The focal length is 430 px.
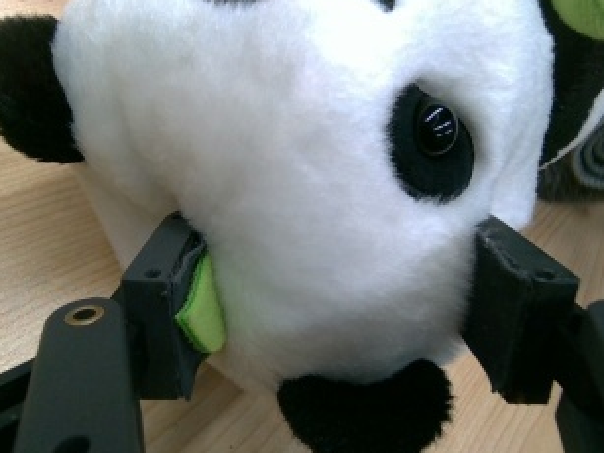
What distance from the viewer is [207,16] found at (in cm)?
8.3

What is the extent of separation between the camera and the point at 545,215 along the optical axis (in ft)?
0.788

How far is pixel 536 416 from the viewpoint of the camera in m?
0.171

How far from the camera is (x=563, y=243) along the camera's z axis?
0.234m

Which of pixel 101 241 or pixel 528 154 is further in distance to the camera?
pixel 101 241

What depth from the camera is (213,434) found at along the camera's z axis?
12.1 cm

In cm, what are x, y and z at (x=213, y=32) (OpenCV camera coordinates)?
(-1.7, -3.8, 8.3)

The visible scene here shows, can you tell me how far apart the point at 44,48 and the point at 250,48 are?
5.7 centimetres

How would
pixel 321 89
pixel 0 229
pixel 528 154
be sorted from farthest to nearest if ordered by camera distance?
pixel 0 229, pixel 528 154, pixel 321 89

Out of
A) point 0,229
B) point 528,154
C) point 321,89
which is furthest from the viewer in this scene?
point 0,229

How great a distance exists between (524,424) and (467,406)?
27mm

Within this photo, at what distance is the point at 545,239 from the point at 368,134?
190 mm

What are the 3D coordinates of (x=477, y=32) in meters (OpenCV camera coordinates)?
(0.033, -0.036, 0.082)

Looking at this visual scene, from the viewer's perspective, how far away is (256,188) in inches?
3.36

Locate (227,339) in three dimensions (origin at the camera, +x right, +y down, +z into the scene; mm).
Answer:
(-16, 24, 91)

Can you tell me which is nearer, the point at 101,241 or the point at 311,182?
the point at 311,182

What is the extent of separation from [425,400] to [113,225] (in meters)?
0.088

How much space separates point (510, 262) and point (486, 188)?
18 mm

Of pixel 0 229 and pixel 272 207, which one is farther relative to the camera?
pixel 0 229

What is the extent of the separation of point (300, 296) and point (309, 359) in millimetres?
16

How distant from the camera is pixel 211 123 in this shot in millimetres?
85

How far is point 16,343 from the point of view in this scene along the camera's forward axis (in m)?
0.112

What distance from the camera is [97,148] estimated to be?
0.103 meters
